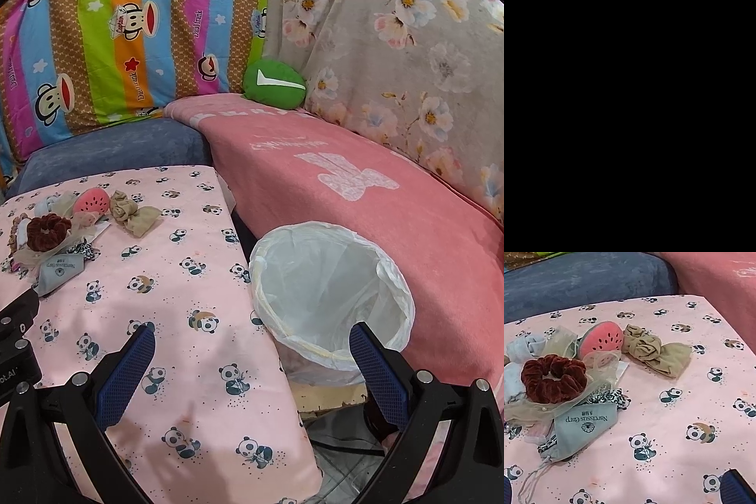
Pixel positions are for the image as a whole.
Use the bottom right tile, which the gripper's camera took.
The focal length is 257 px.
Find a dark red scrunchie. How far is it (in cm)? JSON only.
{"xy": [553, 378], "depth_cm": 31.5}
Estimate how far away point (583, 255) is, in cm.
91.8
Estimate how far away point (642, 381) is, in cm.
36.1
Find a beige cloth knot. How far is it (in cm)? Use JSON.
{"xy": [657, 351], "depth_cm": 34.2}
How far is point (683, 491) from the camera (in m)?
0.243
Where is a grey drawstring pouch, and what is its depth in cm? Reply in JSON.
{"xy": [580, 423], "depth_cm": 29.1}
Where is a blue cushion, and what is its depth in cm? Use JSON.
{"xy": [563, 286], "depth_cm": 69.4}
